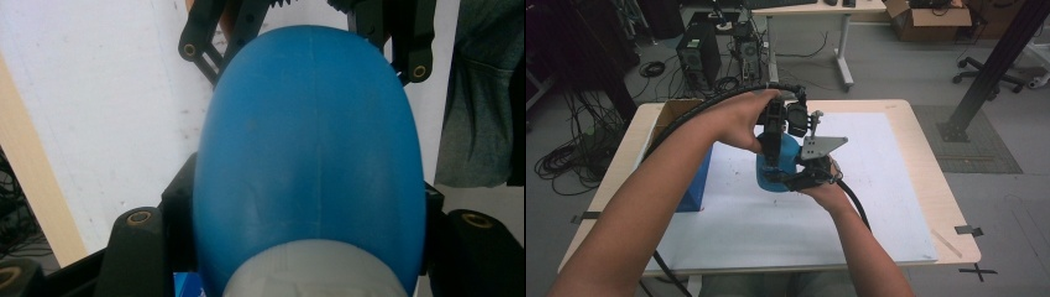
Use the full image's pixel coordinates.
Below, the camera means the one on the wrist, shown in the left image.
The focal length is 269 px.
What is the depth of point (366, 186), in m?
0.065
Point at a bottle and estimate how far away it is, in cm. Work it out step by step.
Position in the image: (309, 155)
Edge pixels: (197, 161), (420, 161)
Size in pixels = 420 - 197 = 223 px
True size ≈ 5.9 cm
Distance = focal length · true size / size in pixels = 269 · 5.9 / 223 = 7.1 cm
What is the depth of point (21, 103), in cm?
35.4
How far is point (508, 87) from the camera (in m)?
0.342
